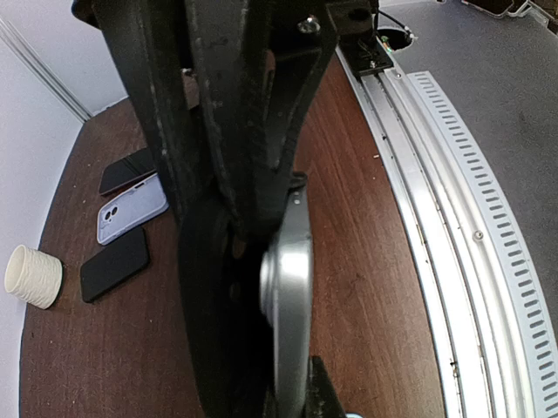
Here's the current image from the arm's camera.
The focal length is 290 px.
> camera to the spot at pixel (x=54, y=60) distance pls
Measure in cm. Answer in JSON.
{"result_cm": 55.0}
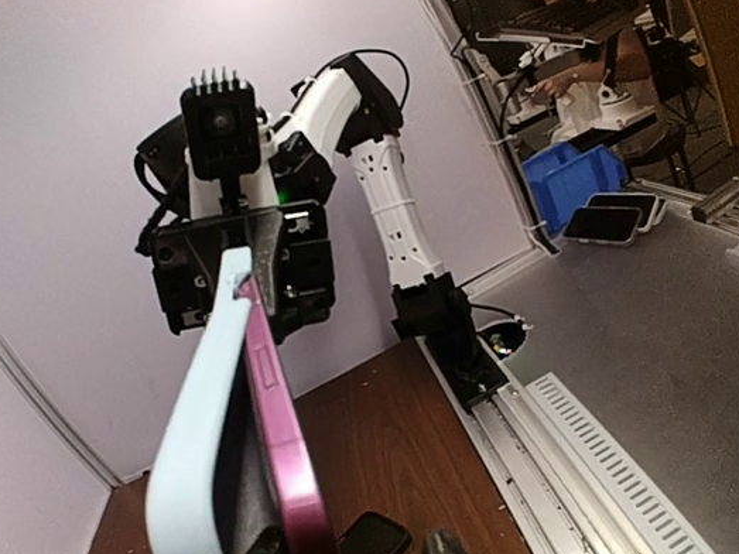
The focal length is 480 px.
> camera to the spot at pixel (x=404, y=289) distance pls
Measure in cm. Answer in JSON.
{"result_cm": 60.2}
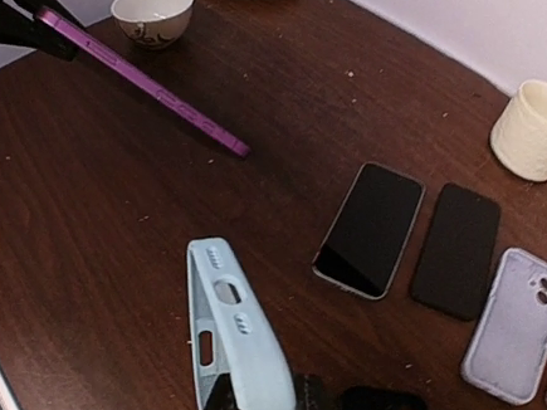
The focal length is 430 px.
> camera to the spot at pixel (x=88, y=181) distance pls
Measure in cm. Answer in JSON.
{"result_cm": 42.1}
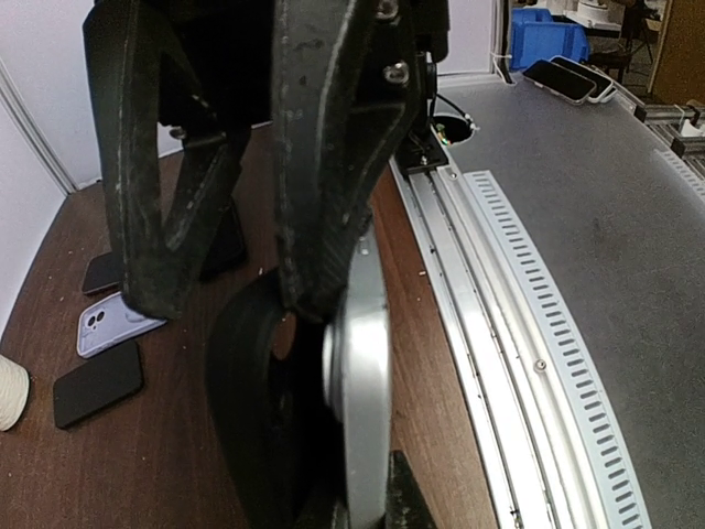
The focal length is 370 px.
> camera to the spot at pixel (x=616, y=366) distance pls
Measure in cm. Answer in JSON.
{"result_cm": 28.7}
